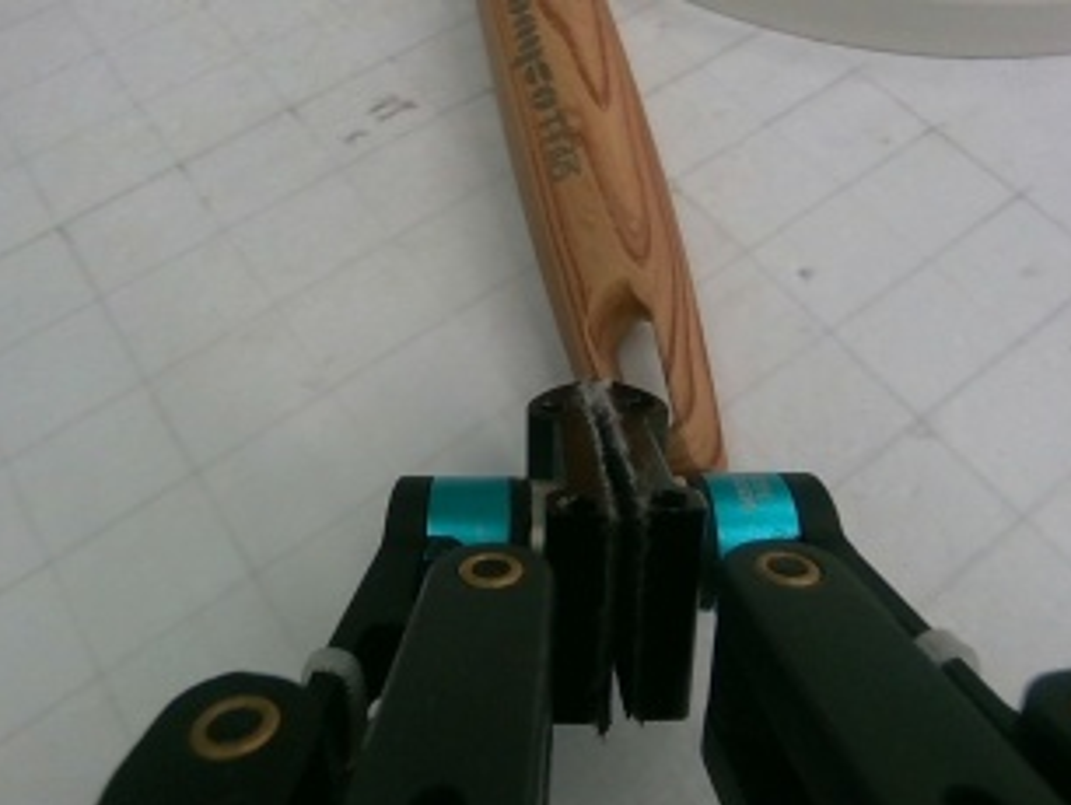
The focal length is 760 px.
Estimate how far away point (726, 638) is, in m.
0.069
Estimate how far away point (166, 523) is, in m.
0.113
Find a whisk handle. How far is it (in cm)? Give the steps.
Position in the image: (593, 194)
Edges: (536, 252), (674, 214)
Span in pixels = √((674 − 536)² + (252 − 214)²) = 143 px
Physical span ≈ 2.2 cm
Depth = focal length × physical span ÷ span in pixels = 760 × 2.2 ÷ 143 = 11.7 cm
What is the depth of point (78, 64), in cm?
15.5
